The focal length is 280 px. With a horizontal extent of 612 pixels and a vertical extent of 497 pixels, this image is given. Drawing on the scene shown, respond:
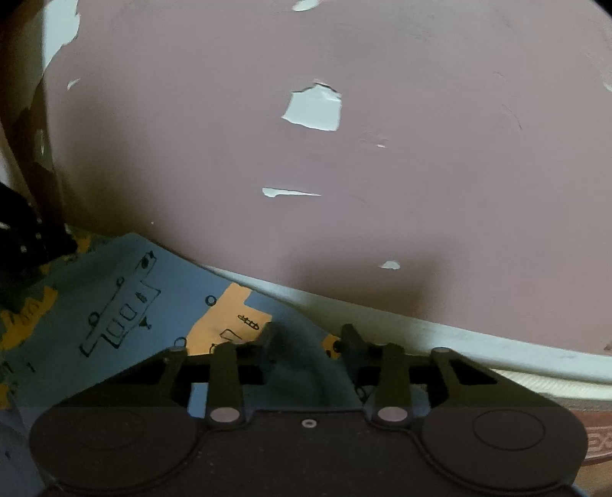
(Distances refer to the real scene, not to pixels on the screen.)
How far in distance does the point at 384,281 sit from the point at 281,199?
0.08 meters

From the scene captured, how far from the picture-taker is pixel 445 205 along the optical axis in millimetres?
124

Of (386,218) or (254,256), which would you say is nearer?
(386,218)

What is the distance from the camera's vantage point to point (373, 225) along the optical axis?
14.6 centimetres

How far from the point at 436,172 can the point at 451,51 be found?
0.184 ft

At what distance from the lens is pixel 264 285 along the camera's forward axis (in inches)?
7.92

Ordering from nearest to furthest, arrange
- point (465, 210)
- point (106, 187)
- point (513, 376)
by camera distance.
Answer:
point (465, 210), point (513, 376), point (106, 187)

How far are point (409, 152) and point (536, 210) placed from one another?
0.233ft

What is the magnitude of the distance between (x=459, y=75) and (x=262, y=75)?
0.09 m

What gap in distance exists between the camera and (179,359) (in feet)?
0.27

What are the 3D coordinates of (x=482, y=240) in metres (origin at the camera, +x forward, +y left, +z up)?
(0.128, -0.089, 0.012)

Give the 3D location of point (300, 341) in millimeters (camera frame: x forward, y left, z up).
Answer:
(161, 6, -45)

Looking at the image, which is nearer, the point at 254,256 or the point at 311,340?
the point at 311,340

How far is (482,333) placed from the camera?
0.549 feet

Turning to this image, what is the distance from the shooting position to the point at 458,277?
5.83 inches

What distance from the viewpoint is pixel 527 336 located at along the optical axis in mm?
155

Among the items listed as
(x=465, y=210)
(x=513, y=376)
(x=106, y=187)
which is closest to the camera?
(x=465, y=210)

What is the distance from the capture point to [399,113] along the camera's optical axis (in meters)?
0.10

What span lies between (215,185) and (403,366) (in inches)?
5.62

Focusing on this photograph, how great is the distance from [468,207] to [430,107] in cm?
5.1

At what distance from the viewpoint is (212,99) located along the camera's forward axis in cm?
12.4

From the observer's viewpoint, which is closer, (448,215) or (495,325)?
(448,215)

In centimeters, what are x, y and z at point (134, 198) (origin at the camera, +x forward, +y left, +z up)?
(19.4, 14.3, 5.3)
